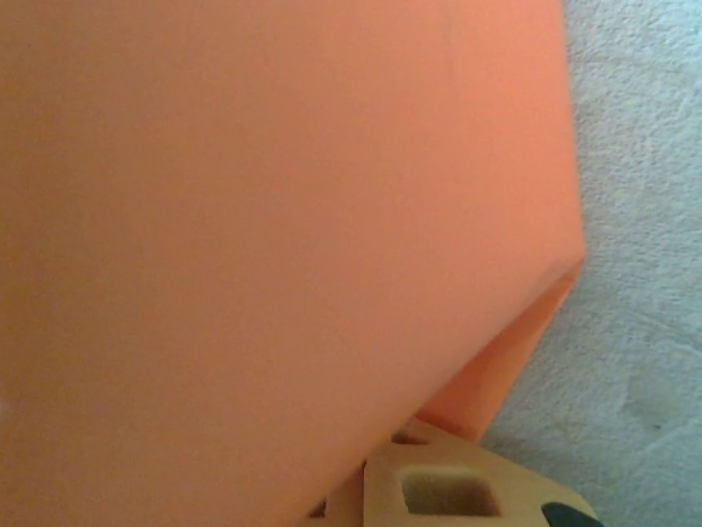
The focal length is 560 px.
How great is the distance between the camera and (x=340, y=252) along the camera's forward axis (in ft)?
0.180

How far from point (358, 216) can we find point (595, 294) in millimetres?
34

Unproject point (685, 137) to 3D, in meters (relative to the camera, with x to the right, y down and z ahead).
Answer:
(0.037, -0.014, 0.061)

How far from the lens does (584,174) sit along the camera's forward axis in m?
0.068

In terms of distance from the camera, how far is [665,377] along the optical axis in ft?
0.217

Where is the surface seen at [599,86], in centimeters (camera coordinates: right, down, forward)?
(3.0, -2.1, 6.6)

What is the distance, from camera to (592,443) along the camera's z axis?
7.3cm

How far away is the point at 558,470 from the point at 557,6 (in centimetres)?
6.1

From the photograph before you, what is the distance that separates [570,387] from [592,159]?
0.098ft

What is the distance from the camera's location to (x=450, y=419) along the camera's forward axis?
81 mm

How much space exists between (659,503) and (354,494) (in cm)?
3.8

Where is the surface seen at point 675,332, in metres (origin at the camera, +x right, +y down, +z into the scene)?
(0.038, 0.008, 0.065)

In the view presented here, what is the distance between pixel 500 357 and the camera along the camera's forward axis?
75mm

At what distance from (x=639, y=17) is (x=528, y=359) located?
4.4 cm

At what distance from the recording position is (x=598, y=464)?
0.239 feet

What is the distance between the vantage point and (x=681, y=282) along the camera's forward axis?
6.3 centimetres

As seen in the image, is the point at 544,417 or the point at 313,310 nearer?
the point at 313,310

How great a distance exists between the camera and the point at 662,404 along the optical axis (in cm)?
6.7
